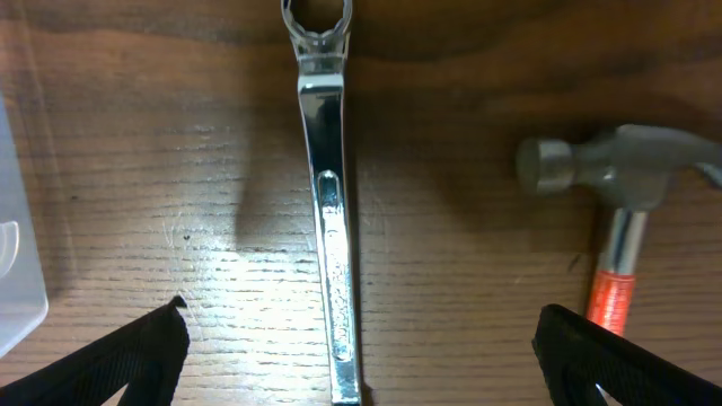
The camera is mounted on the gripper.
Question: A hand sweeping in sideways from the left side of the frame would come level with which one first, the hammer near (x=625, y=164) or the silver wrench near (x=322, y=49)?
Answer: the silver wrench

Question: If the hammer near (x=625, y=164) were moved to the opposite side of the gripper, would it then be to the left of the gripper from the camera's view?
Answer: yes

